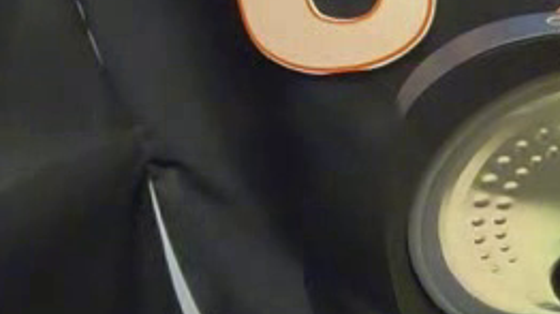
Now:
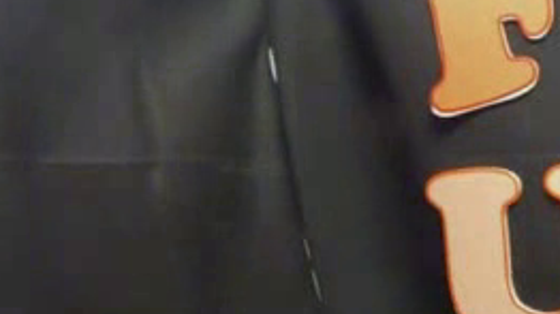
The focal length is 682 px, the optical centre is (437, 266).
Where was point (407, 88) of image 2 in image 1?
out of view
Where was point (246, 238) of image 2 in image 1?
[11, 4]
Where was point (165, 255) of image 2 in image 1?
out of view
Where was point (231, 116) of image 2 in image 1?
out of view
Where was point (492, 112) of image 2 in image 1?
out of view
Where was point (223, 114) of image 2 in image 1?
out of view
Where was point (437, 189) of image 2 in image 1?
out of view
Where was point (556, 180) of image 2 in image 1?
out of view
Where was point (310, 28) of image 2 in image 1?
out of view
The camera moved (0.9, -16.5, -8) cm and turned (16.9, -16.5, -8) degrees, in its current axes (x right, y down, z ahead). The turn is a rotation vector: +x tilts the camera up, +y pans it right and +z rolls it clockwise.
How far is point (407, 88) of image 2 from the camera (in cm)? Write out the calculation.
In image 1: out of view, so can't triangulate
Depth ~ 107.7 cm
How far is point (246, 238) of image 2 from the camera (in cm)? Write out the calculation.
In image 1: (11, 4)
Lens distortion: too large to triangulate
Depth ~ 103.9 cm
